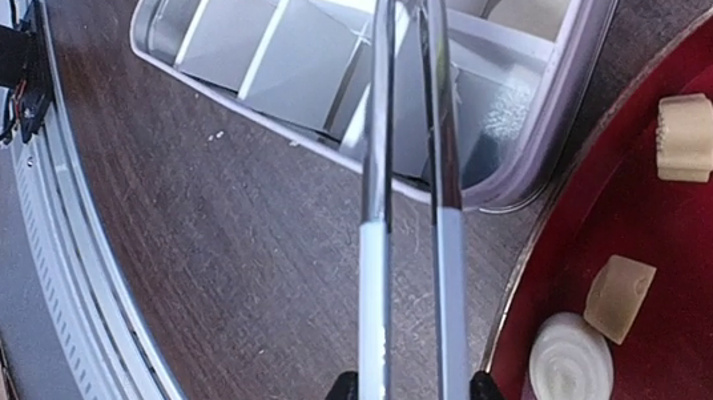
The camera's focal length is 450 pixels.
- If this photo were flipped vertically, would the white chocolate at pixel 687,133 appear on the right or left side of the gripper?
- right
- Should a rope on the white chocolate at pixel 687,133 be pulled rightwards to centre it in the frame?
- no
